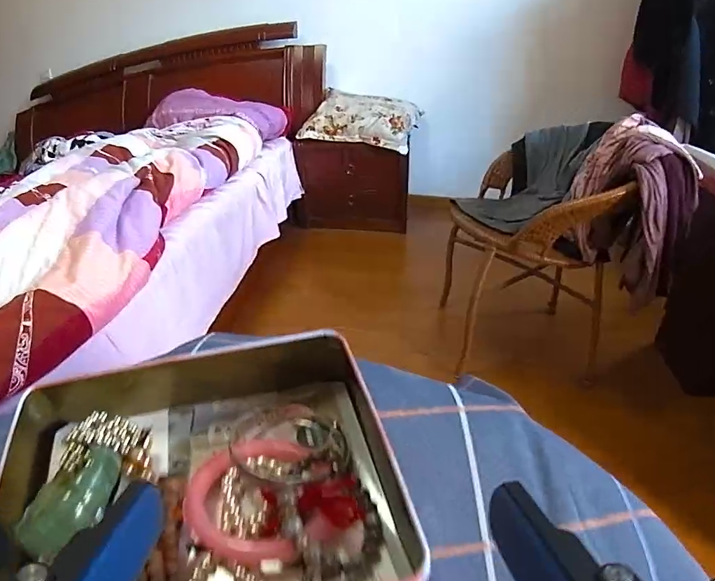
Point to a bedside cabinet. (352,185)
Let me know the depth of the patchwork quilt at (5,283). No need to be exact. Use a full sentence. The patchwork quilt at (5,283) has a depth from the camera of 58 cm.
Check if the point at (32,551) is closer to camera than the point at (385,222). Yes
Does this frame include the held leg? No
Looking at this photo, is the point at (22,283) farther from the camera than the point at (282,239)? No
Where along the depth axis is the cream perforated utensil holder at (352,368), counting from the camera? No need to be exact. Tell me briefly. I can't spot any cream perforated utensil holder.
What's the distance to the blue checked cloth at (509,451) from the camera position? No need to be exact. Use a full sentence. The range from the camera to the blue checked cloth at (509,451) is 22 cm.
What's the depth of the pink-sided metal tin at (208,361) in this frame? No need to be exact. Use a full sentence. Relative to the camera, the pink-sided metal tin at (208,361) sits at a depth of 23 cm.
